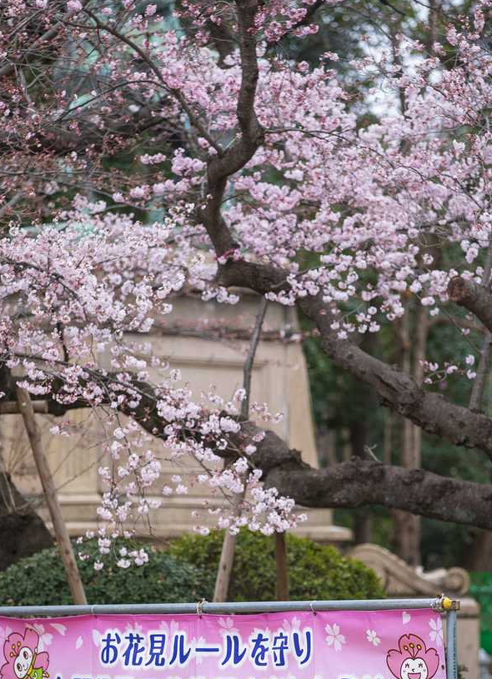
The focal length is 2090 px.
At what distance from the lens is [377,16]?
20585 millimetres

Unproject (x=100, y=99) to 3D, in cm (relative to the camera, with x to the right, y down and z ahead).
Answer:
(-124, -204, 1773)

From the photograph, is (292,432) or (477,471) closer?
(292,432)

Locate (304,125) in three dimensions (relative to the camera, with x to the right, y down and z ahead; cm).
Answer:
(55, -199, 1943)

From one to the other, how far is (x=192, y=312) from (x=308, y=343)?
12.7 metres

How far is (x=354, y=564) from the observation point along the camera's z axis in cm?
2054

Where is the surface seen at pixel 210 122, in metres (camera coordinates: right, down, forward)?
(-0.32, -1.99, 19.14)

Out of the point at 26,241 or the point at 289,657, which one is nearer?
the point at 289,657

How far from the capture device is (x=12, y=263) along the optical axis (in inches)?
608

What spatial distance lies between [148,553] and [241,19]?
555cm

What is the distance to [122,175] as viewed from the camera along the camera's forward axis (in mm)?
17522

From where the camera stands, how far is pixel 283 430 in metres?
29.3

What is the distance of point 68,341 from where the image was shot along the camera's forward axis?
16.1m

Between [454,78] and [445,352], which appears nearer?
[454,78]

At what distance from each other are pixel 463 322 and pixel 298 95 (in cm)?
431

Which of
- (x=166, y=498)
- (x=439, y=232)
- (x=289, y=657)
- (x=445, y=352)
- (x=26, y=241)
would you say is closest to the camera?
(x=289, y=657)

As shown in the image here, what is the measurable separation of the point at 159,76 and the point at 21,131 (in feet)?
6.97

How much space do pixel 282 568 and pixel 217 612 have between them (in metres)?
5.15

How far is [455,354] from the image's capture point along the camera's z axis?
43.7 meters

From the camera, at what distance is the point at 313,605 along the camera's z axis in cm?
1108

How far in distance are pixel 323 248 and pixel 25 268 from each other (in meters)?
5.38

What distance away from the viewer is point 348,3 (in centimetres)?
2110

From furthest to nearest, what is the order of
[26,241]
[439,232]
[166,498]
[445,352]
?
[445,352] → [166,498] → [439,232] → [26,241]
